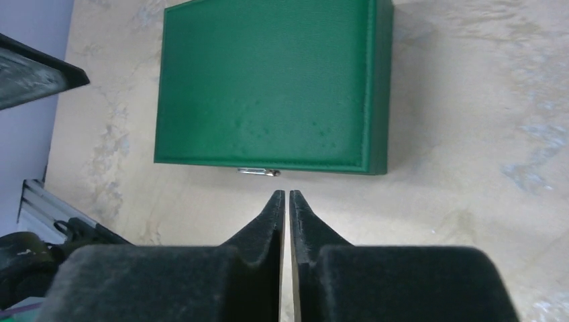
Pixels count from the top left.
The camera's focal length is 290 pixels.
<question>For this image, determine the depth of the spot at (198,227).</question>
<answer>~40.1 cm</answer>
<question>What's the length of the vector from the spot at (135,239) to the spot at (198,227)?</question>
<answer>~13.8 cm</answer>
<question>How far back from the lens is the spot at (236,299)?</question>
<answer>~3.8 cm</answer>
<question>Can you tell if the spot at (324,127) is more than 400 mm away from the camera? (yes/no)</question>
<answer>No</answer>
